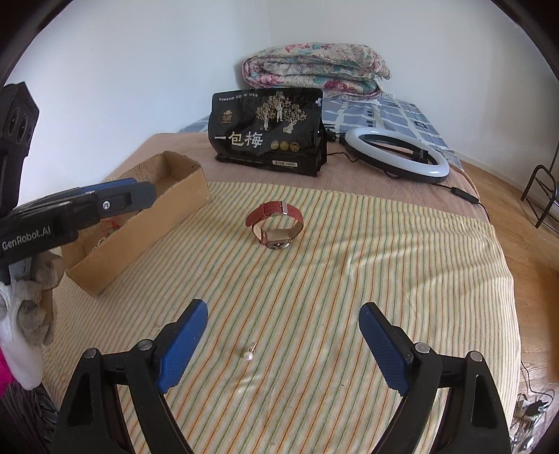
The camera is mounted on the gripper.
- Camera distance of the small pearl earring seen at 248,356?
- 17.2 cm
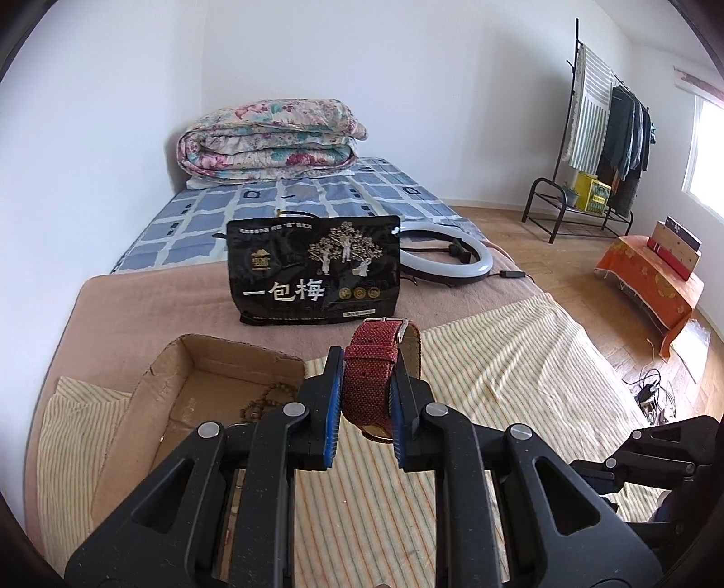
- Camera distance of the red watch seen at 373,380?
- 9.8 cm
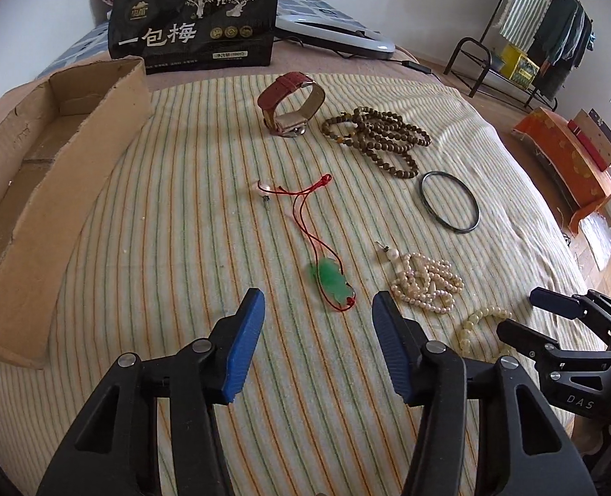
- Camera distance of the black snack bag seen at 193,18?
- 21.6 cm
